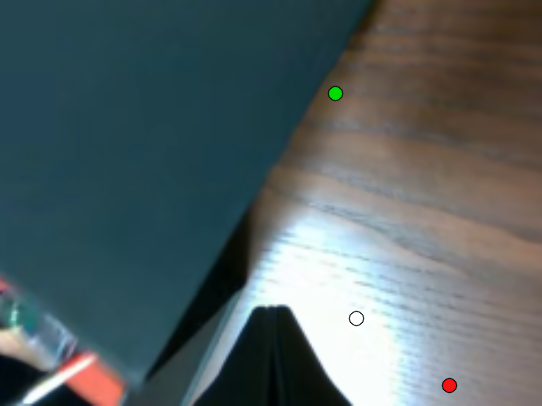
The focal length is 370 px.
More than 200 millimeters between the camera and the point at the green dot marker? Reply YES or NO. NO
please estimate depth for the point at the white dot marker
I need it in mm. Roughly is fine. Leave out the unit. 169
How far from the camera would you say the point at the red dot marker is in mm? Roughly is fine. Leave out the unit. 160
